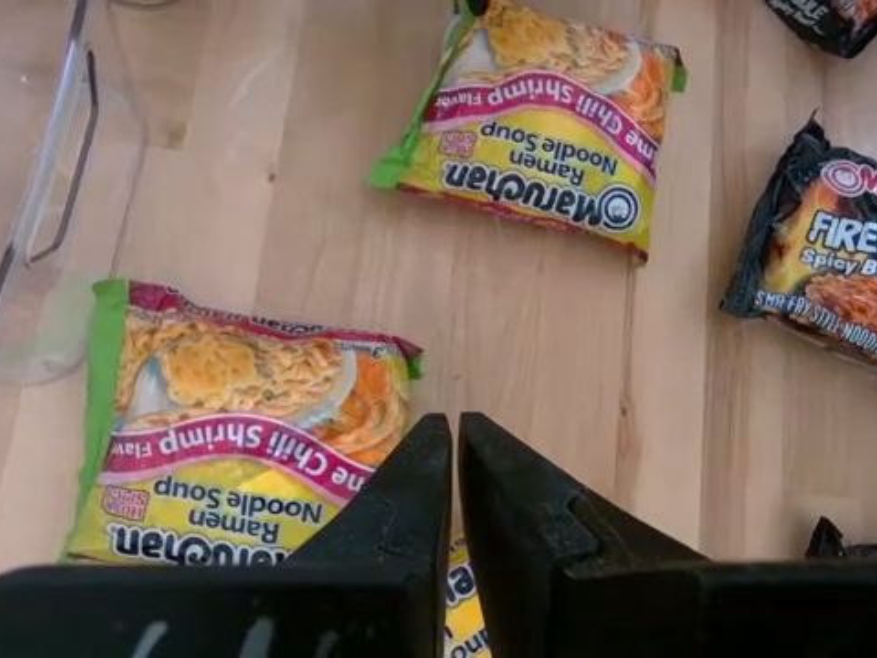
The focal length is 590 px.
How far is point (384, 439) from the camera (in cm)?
24.7
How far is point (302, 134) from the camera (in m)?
0.293
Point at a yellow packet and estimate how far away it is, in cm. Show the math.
Location: (532, 139)
Edges: (430, 89), (657, 151)
Span in pixels = √((657 - 430)² + (151 - 89)²) = 235 px
Physical span ≈ 11.4 cm
Depth = focal length × physical span / span in pixels = 590 × 11.4 / 235 = 28.6 cm
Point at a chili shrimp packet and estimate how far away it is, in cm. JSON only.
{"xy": [247, 408], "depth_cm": 23.8}
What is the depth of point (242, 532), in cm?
23.2
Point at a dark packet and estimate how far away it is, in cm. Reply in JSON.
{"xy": [835, 37], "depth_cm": 32.9}
